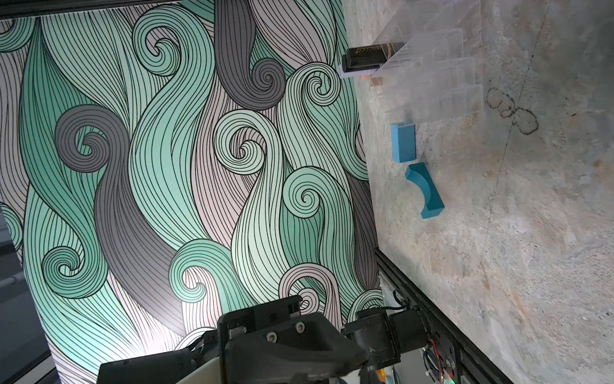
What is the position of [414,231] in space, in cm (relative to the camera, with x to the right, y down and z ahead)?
(20.2, 6.8, 44.0)

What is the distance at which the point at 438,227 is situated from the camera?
351 mm

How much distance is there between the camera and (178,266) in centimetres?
71.0

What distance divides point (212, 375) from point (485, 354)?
14.41 inches

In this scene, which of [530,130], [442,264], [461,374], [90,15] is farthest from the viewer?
[90,15]

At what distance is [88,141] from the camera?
677 millimetres

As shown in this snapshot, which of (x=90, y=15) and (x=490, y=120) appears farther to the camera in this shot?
(x=90, y=15)

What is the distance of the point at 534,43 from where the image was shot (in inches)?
6.52

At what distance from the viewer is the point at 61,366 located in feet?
2.376

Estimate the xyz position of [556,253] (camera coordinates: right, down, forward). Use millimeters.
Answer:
(198, 46, 176)

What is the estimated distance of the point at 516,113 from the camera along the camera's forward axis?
0.191 m

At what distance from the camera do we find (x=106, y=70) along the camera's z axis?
2.163 feet

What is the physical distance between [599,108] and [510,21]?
0.307 feet

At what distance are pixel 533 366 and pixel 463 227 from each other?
14.3 cm

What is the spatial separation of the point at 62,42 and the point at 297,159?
0.602 m

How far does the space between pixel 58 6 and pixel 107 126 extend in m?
0.257

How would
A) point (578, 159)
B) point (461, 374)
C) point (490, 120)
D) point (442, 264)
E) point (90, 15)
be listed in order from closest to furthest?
point (461, 374), point (578, 159), point (490, 120), point (442, 264), point (90, 15)

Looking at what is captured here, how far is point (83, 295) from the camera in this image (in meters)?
0.710

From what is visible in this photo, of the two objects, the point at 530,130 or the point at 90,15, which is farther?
the point at 90,15

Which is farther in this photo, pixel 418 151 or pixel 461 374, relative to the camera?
pixel 418 151

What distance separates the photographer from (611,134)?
130 millimetres

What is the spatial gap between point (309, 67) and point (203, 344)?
632 millimetres

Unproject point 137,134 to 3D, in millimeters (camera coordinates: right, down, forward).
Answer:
(-425, -136, 678)
